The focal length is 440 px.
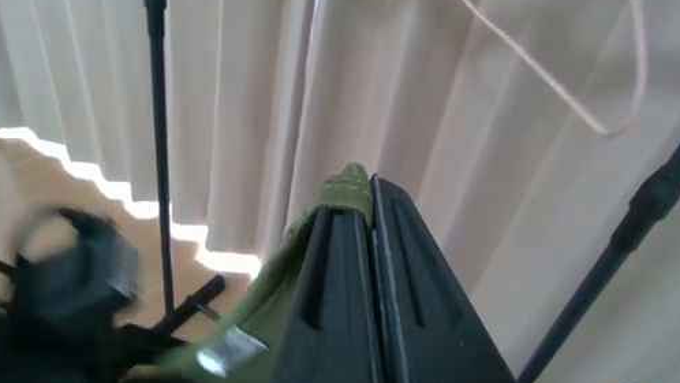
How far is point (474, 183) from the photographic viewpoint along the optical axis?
0.83m

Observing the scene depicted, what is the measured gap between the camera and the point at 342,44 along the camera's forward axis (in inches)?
31.85

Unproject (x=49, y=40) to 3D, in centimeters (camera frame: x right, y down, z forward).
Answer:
(-74.6, -38.8, 114.1)

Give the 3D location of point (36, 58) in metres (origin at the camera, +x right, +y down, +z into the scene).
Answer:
(-0.825, -0.362, 1.203)

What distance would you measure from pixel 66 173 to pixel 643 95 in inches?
59.53

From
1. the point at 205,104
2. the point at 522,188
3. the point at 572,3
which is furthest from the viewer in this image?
the point at 205,104

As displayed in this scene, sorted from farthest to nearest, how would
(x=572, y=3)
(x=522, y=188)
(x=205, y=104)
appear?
1. (x=205, y=104)
2. (x=522, y=188)
3. (x=572, y=3)

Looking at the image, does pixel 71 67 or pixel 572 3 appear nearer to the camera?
pixel 572 3

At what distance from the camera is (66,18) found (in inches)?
42.34

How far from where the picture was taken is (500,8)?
2.210 ft

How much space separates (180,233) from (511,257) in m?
0.86

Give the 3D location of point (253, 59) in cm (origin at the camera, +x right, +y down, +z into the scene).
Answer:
(-17.3, -26.4, 90.5)

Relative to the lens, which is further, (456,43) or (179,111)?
(179,111)

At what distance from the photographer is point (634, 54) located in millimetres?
624

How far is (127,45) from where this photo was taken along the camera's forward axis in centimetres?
102.5

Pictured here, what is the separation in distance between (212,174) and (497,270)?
0.70 meters

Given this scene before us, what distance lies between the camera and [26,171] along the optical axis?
1.39 m

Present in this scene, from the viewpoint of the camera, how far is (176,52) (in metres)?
0.96

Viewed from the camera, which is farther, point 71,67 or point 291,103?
point 71,67

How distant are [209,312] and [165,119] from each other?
0.48 meters

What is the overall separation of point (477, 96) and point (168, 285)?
0.81 metres

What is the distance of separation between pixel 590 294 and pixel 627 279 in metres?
0.36

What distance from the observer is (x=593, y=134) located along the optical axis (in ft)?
2.29
